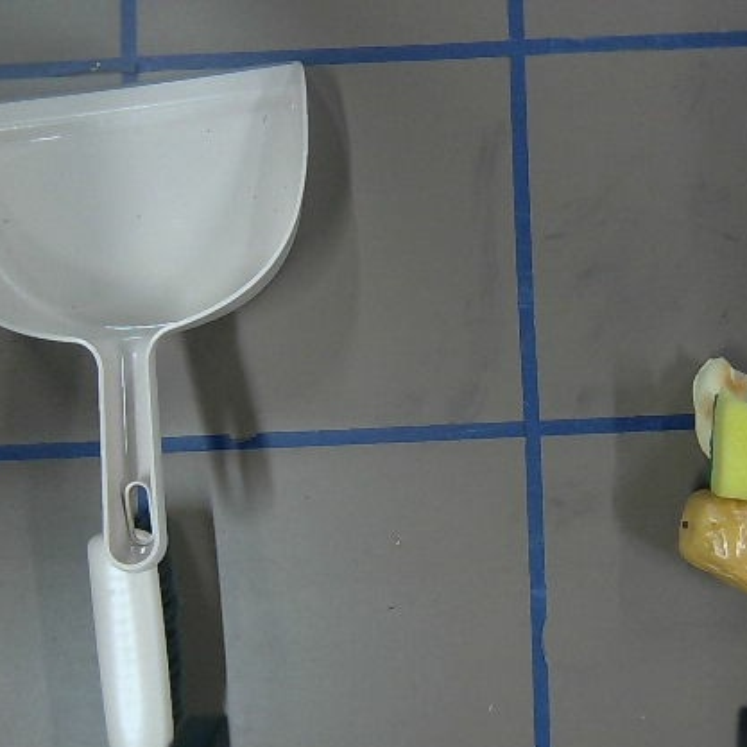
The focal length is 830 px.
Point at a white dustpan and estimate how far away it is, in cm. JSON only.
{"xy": [111, 219], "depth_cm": 51.6}
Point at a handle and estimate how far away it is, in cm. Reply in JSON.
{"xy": [131, 429], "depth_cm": 44.5}
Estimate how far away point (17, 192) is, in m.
0.513
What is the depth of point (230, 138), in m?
0.513
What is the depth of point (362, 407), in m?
0.521
